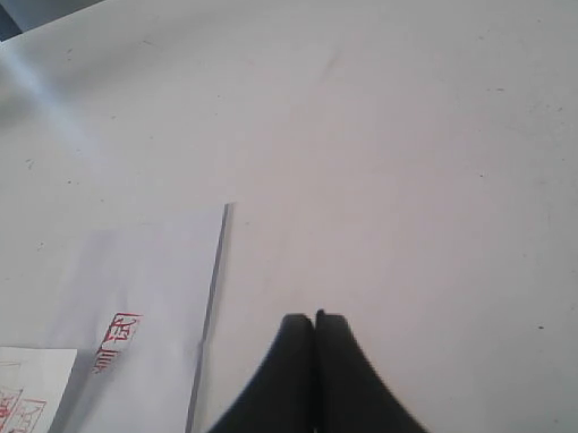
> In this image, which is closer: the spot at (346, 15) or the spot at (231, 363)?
The spot at (231, 363).
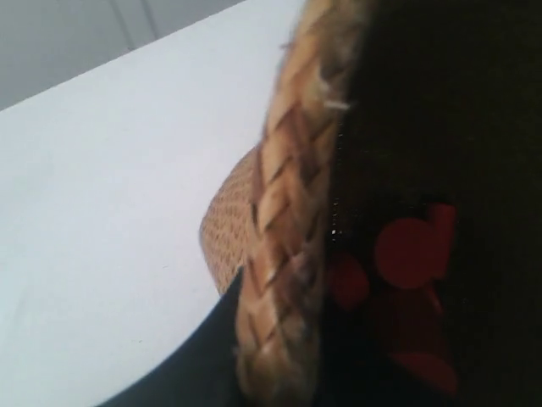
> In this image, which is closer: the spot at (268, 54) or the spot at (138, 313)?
The spot at (138, 313).
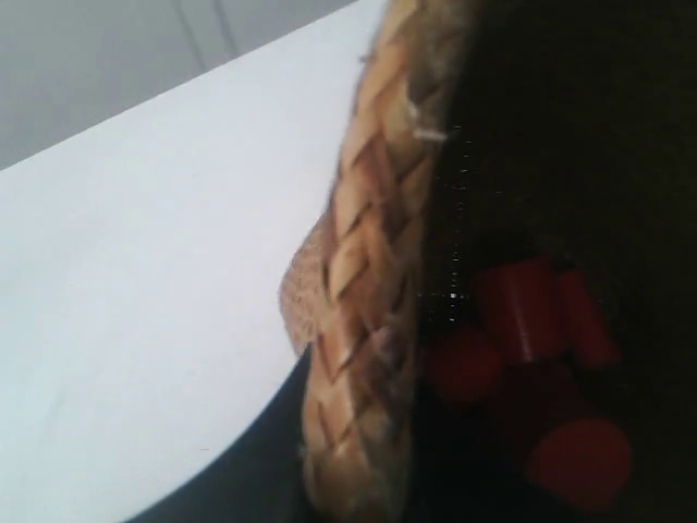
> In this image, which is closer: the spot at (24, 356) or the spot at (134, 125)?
The spot at (24, 356).
